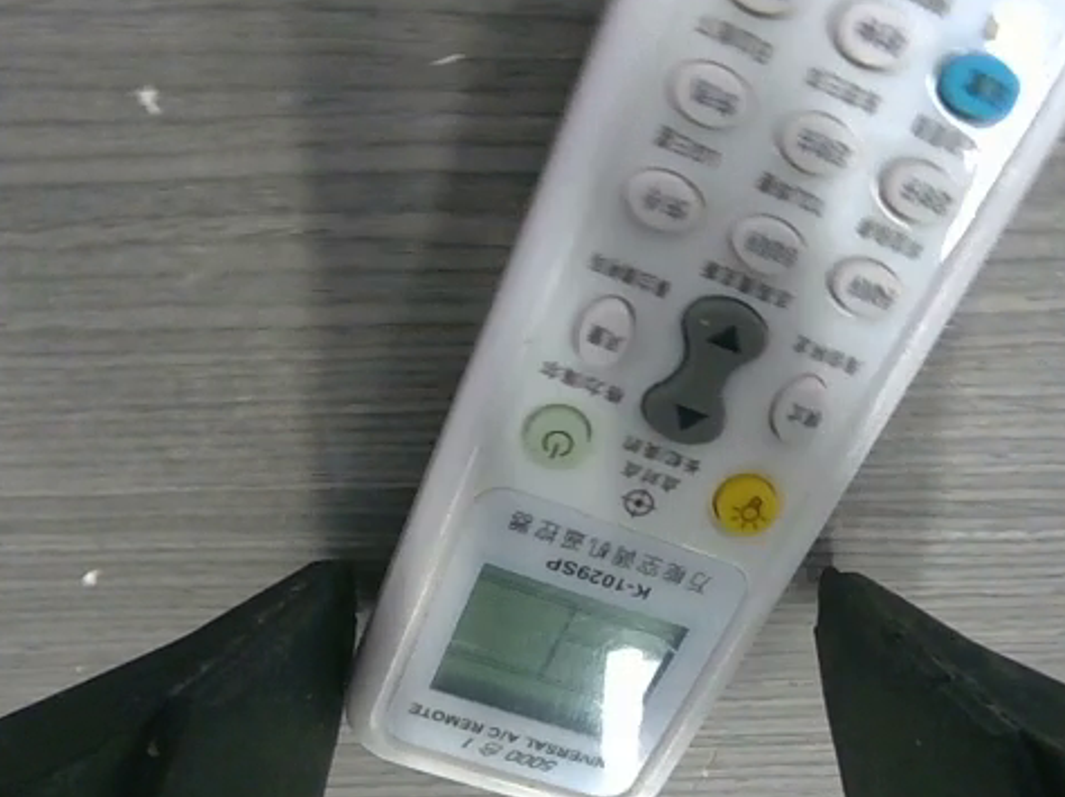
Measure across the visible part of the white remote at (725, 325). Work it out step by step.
Real size: about 4.9 cm
Edges: (533, 208), (884, 422)
Size in pixels = sqrt((884 - 533)^2 + (422 - 208)^2) = 411 px
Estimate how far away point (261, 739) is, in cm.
11.1
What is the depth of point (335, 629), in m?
0.139
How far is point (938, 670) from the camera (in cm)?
10.1
